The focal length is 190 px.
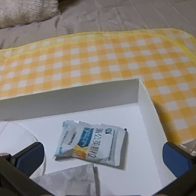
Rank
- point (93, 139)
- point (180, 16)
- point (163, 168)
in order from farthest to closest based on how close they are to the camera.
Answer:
point (180, 16) > point (93, 139) > point (163, 168)

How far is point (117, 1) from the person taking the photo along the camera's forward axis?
2.125ft

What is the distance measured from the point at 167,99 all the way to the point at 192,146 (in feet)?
0.32

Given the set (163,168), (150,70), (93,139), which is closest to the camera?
(163,168)

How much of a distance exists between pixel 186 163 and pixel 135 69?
0.975 ft

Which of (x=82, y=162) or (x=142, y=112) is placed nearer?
(x=82, y=162)

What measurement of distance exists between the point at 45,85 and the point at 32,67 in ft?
0.25

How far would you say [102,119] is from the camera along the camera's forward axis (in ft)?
0.97

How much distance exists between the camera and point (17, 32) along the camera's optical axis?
1.896 ft

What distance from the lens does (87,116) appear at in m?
0.30

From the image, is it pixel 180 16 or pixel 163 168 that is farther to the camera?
pixel 180 16

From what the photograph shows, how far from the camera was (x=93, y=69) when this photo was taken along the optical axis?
1.265 feet

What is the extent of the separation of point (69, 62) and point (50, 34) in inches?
6.59

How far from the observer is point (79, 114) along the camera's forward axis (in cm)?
30.8

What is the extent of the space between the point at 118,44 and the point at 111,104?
0.19 m

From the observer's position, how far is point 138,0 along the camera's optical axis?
634 mm

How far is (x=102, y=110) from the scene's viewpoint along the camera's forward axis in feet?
1.01

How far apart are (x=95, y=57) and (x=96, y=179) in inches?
10.27

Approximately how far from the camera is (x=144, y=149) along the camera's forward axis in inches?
9.90

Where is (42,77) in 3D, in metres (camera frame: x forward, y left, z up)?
(0.392, 0.116, 0.042)

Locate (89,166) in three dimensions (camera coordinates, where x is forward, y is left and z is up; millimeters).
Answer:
(234, 11, -86)

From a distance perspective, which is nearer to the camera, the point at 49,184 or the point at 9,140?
the point at 49,184

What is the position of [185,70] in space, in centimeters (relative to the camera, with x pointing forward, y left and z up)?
(35.6, -17.2, 5.5)
